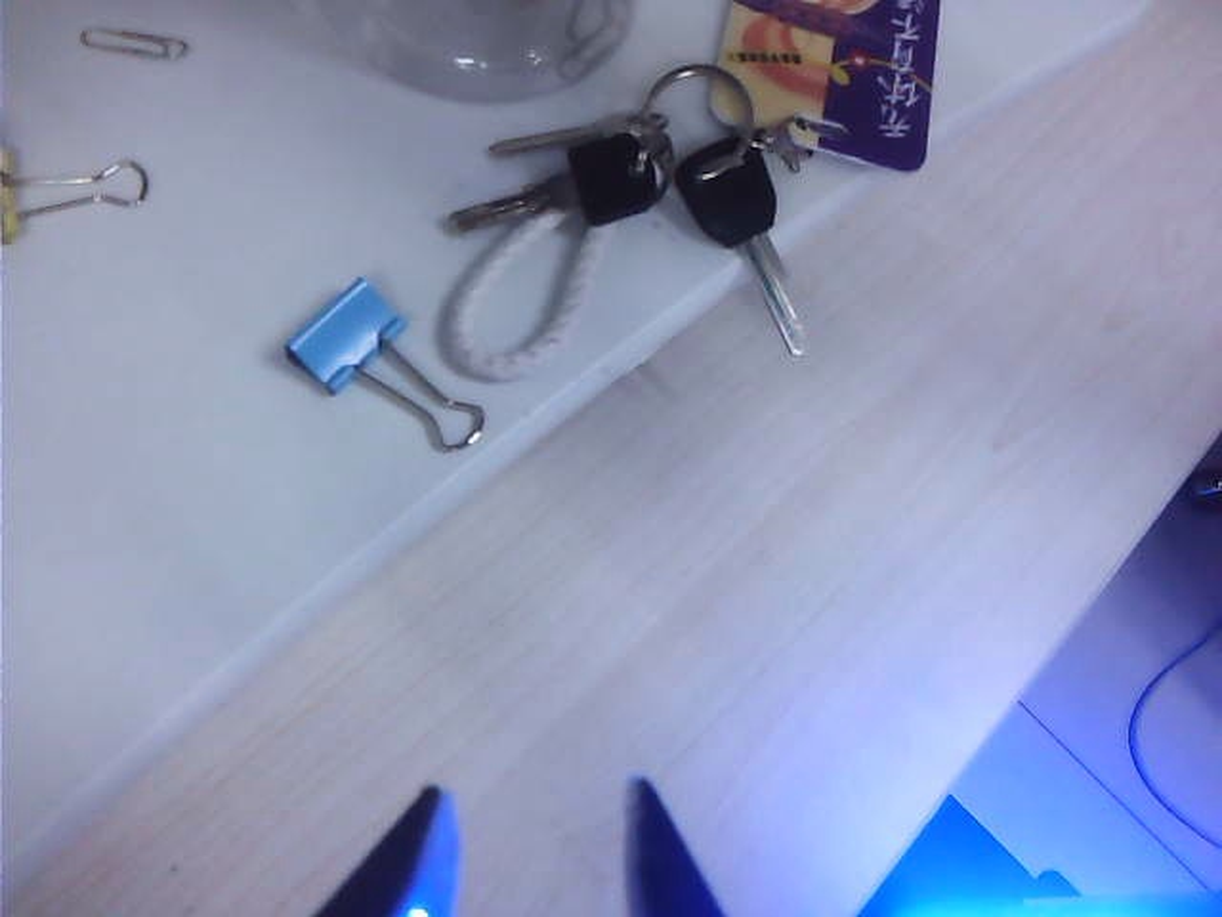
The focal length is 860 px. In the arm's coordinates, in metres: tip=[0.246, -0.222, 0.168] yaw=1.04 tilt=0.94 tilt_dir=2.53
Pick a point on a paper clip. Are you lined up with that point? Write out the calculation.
Paper clip: at (149, 46)
Spot straight below the gripper: (518, 839)
Error right in the image ≈ -0.116 m
Error up in the image ≈ 0.194 m
Image right, in the arm's axes = (cos(yaw), sin(yaw)) = (cos(1.04), sin(1.04)) = (0.506, 0.862)
Image up, in the arm's axes = (-sin(yaw), cos(yaw)) = (-0.862, 0.506)
Move = error right * image right + error up * image up = -0.116 * (0.506, 0.862) + 0.194 * (-0.862, 0.506) = (-0.226, -0.002) m
Target = tip + move = (0.246, -0.222) + (-0.226, -0.002) = (0.020, -0.224) m
Distance to move = sqrt((-0.226)^2 + (-0.002)^2) = 0.226 m
Lined up (within 0.02 m)? 0.226 >= 0.02, so no
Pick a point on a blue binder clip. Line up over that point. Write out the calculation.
Blue binder clip: at (358, 329)
Spot straight below the gripper: (518, 839)
Error right in the image ≈ -0.049 m
Error up in the image ≈ 0.111 m
Image right, in the arm's axes = (cos(yaw), sin(yaw)) = (cos(1.04), sin(1.04)) = (0.506, 0.862)
Image up, in the arm's axes = (-sin(yaw), cos(yaw)) = (-0.862, 0.506)
Move = error right * image right + error up * image up = -0.049 * (0.506, 0.862) + 0.111 * (-0.862, 0.506) = (-0.120, 0.014) m
Target = tip + move = (0.246, -0.222) + (-0.120, 0.014) = (0.126, -0.208) m
Distance to move = sqrt((-0.120)^2 + 0.014^2) = 0.121 m
Lined up already (within 0.02 m)? 0.121 >= 0.02, so no
